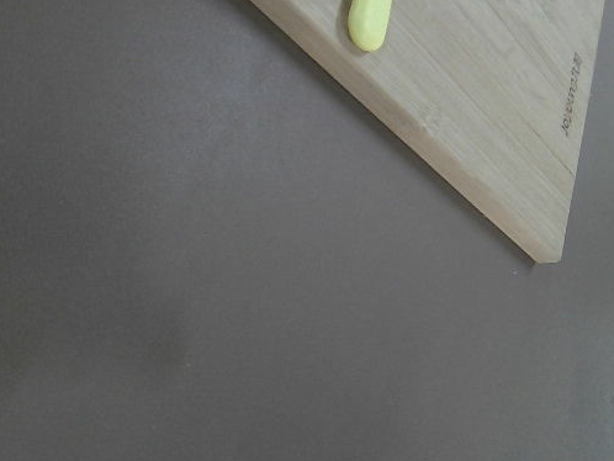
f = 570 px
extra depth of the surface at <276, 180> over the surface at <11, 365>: 3 inches
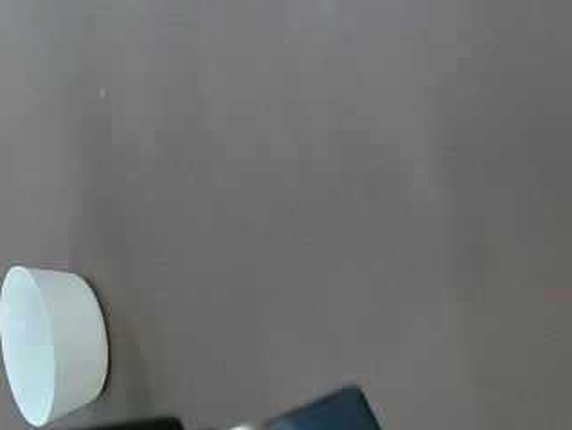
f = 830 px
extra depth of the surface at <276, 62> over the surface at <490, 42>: 4 inches
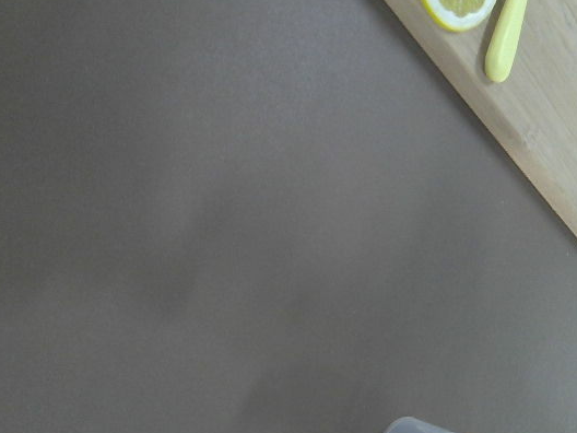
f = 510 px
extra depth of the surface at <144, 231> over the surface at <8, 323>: 1 inch
